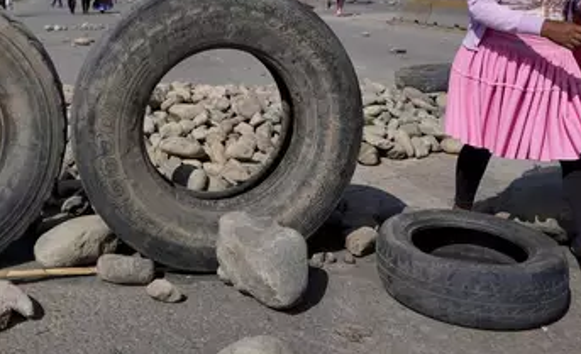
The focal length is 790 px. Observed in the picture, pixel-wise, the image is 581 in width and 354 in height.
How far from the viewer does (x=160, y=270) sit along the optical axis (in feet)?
12.3

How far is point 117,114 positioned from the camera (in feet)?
11.7

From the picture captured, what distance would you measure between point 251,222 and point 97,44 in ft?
3.53

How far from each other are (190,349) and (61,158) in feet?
3.85

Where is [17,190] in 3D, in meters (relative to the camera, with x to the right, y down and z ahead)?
(-1.22, 0.06, 3.61)

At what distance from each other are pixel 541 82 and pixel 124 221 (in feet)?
6.67

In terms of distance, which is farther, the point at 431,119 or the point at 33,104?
the point at 431,119

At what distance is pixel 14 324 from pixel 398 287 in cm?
157

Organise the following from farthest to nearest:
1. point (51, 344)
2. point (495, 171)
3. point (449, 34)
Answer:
point (449, 34) > point (495, 171) > point (51, 344)

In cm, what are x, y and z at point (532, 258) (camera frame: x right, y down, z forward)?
(104, 35, 343)

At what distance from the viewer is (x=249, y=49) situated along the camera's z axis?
3771mm

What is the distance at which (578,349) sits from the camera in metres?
3.16

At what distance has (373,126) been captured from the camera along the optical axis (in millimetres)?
6617

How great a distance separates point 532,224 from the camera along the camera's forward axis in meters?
4.55

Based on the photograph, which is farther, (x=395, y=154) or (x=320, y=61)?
(x=395, y=154)

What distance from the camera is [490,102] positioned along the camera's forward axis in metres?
3.84

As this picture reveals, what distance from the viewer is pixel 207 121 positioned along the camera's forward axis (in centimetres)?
611

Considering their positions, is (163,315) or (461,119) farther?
(461,119)

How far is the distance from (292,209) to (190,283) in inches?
23.1

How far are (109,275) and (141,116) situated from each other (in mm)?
724

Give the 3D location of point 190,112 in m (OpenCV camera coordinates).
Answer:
(-0.78, -0.50, 6.20)

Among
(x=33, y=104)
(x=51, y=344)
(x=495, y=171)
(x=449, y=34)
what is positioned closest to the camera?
(x=51, y=344)

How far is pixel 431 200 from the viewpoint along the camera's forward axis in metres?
5.22
